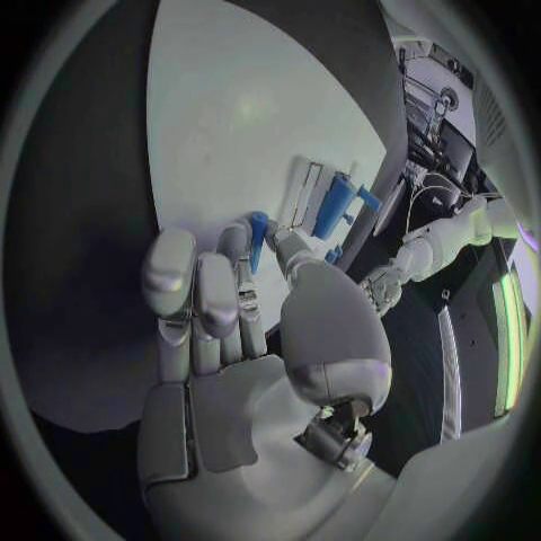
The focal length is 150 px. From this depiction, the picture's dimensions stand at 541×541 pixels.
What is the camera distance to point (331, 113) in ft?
0.34

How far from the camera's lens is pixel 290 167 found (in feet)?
0.38

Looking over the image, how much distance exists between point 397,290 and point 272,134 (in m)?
0.41

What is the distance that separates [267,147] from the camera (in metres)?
0.09

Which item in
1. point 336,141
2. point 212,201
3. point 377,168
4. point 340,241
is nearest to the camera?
point 212,201

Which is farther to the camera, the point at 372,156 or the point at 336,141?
the point at 372,156

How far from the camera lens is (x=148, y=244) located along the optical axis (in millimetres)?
80

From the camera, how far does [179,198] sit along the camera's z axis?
0.08 metres

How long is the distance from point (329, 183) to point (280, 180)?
0.06m

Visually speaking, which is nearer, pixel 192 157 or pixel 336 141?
pixel 192 157

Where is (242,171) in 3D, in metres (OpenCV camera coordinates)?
(-0.016, -0.054, 0.094)

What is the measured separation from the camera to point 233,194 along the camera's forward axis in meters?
0.10

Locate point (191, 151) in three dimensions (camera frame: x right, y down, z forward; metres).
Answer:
(-0.041, -0.051, 0.066)

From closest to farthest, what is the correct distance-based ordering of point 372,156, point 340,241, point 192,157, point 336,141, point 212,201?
point 192,157
point 212,201
point 336,141
point 372,156
point 340,241

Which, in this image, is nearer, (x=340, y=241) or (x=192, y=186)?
(x=192, y=186)

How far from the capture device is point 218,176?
3.34 inches

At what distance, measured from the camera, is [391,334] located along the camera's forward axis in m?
1.09

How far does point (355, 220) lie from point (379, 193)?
0.486 feet

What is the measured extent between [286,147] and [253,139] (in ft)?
0.10

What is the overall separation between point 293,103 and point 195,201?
8.8 cm

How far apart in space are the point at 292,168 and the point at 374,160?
0.22 m

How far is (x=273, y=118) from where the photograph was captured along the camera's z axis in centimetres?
8.2

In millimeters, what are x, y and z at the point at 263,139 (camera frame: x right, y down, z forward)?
(-3, -71, 87)
